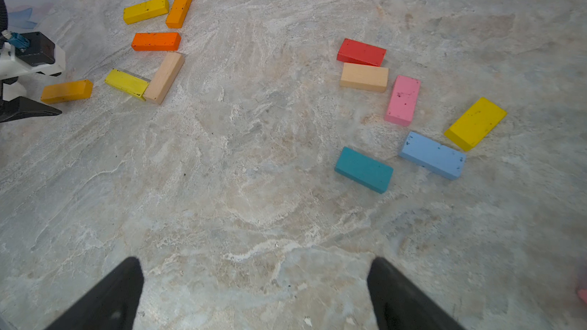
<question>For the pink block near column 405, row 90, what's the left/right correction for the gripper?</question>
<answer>19.3cm to the right, approximately.</answer>
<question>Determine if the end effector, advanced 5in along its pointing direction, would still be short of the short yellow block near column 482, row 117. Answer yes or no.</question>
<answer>Yes.</answer>
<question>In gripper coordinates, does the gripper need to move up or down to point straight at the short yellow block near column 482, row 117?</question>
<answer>Move the gripper down.</answer>
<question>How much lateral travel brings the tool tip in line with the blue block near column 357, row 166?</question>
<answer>About 11.9cm to the right.</answer>
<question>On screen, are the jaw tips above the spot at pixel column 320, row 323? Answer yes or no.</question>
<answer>Yes.</answer>
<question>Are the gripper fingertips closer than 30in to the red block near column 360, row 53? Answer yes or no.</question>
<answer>Yes.</answer>
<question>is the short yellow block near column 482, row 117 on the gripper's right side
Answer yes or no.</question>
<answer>Yes.</answer>
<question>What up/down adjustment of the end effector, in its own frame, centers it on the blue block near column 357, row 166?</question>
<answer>The gripper should go 7.7cm down.</answer>
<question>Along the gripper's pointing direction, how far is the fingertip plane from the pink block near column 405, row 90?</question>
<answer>The pink block near column 405, row 90: 24.8cm.</answer>
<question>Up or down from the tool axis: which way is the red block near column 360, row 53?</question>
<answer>Move the gripper up.</answer>
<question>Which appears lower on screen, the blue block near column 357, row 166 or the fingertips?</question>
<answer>In the photo, the fingertips appear lower than the blue block near column 357, row 166.</answer>
